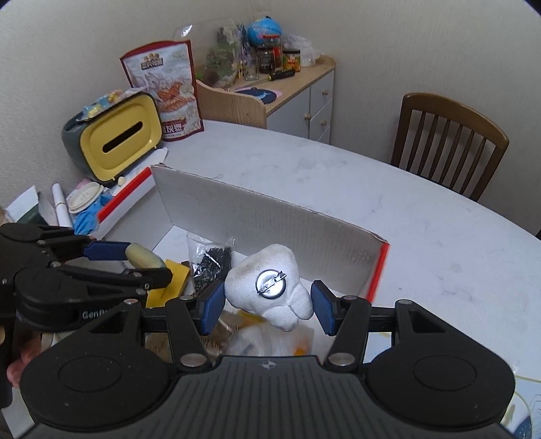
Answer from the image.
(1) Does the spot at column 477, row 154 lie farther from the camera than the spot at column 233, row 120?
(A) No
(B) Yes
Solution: (B) Yes
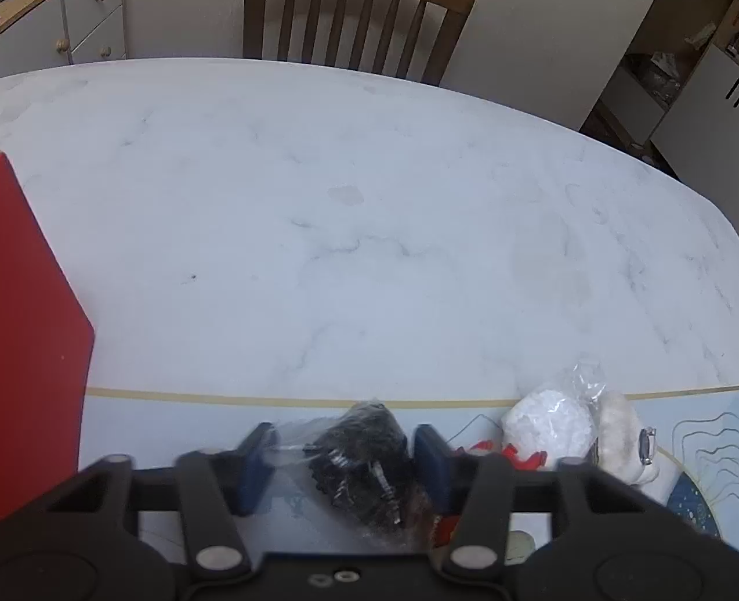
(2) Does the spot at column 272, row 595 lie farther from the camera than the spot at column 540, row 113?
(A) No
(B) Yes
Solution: (A) No
